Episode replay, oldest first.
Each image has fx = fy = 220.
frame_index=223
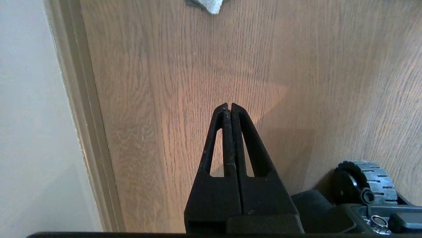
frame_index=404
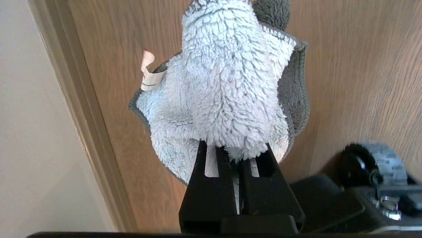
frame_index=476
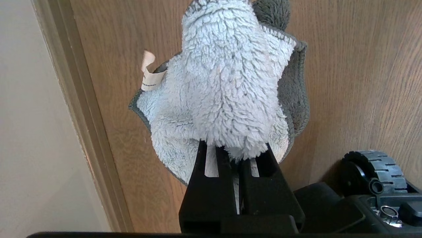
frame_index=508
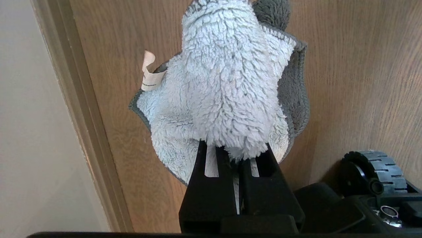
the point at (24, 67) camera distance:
30.8 cm
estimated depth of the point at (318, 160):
53.9 cm
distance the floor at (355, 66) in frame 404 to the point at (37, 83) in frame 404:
57.9 cm
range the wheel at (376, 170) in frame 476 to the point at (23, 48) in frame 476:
63.8 cm
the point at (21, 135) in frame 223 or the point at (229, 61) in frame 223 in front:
The point at (21, 135) in frame 223
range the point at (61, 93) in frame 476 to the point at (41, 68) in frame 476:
5.4 cm
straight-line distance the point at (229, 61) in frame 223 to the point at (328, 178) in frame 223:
40.0 cm
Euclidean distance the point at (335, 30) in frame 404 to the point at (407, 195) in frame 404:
31.1 cm
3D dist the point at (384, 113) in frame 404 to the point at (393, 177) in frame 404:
15.7 cm
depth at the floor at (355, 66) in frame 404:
44.0 cm
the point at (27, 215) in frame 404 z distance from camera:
31.3 cm
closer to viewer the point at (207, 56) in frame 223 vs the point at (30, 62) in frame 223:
The point at (30, 62) in frame 223
